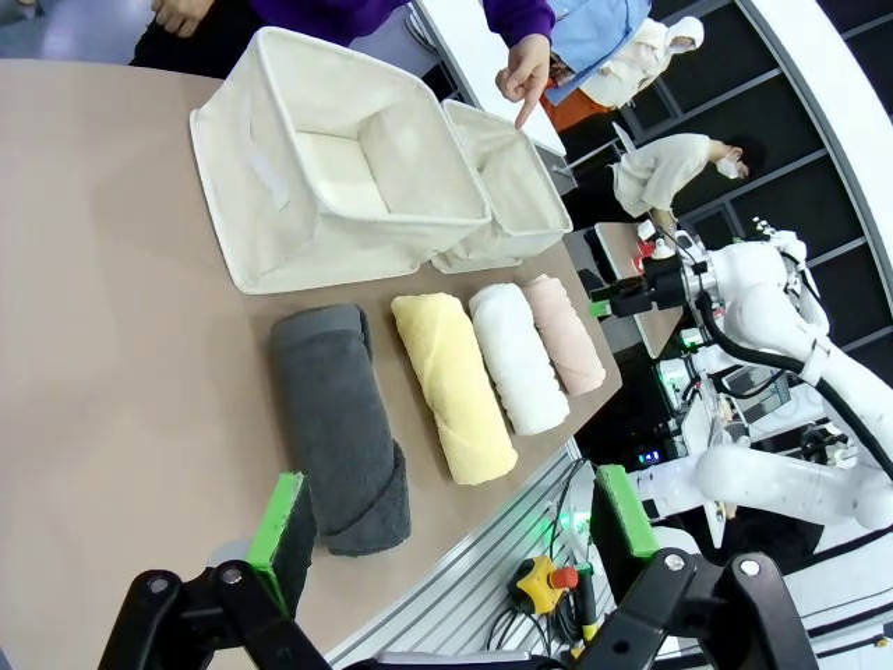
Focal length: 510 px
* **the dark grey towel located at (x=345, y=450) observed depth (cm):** 38.3
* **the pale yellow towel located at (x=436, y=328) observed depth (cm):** 54.6
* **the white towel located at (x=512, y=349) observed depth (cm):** 66.3
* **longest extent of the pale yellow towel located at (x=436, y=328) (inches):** 8.3
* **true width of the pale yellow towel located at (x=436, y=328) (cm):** 7.2
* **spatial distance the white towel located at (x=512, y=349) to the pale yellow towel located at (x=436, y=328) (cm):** 15.5
